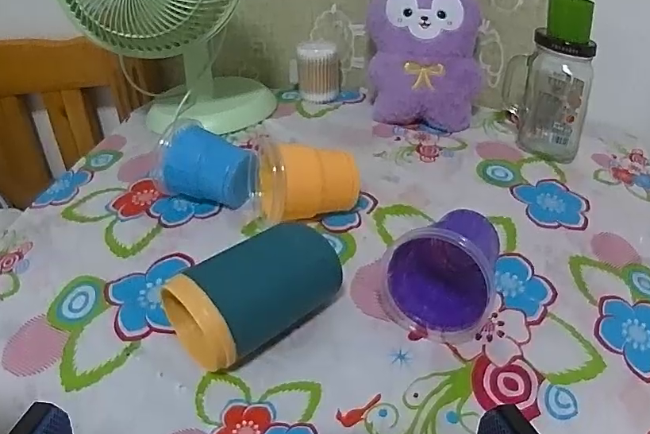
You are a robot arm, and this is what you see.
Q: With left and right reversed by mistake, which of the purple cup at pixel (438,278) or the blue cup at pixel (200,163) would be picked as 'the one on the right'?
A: the blue cup
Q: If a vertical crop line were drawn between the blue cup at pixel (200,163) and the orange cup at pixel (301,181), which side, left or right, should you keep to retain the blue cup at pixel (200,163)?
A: left
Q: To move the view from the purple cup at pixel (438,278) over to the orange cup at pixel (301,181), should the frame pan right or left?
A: left
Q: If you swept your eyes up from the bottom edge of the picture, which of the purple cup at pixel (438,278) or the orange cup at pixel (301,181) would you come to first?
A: the purple cup
